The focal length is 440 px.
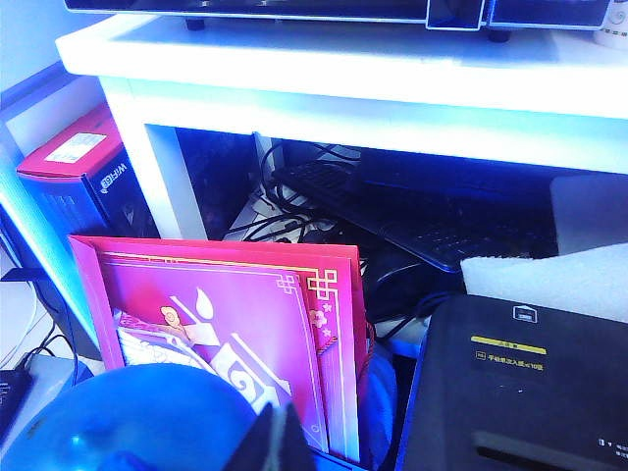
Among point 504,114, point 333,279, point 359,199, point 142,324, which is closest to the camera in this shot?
point 504,114

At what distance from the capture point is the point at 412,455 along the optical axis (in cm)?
35.1

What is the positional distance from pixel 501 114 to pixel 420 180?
14.26 inches

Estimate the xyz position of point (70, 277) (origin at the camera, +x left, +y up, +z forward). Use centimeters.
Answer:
(35.2, -6.1, 63.4)

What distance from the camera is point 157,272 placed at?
0.526 metres

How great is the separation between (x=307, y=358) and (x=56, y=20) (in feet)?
1.879

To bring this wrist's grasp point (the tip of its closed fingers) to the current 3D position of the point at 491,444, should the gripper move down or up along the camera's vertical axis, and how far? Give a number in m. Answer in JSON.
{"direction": "down", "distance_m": 0.129}

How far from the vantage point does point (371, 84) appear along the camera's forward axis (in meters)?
0.375

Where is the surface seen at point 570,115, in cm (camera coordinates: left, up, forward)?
(-19.7, 9.3, 35.3)

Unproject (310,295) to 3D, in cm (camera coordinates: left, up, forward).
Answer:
(0.9, -6.5, 46.7)

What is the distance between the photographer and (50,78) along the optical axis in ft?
2.059

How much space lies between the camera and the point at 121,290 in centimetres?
56.0

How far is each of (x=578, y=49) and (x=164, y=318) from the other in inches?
20.01

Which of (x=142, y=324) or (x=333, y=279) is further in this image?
(x=142, y=324)

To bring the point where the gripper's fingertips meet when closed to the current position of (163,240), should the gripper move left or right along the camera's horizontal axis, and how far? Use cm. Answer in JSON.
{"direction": "left", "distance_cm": 17.0}

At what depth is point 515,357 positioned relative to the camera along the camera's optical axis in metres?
0.412

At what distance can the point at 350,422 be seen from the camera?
1.633 feet

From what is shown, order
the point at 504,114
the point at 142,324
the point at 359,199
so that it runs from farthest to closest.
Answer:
the point at 359,199
the point at 142,324
the point at 504,114

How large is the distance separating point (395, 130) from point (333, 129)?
0.200ft

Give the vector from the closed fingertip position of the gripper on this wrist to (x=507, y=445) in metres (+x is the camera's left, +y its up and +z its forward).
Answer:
(-0.156, -0.129, 0.255)

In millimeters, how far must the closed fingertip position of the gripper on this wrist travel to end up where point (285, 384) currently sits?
442

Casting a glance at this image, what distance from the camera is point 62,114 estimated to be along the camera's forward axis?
62.6 centimetres

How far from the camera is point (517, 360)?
410mm

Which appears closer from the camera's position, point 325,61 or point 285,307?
point 325,61

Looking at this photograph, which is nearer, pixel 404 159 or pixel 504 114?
pixel 504 114

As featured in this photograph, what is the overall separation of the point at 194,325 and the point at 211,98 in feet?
0.879

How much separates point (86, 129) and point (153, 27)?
0.244 metres
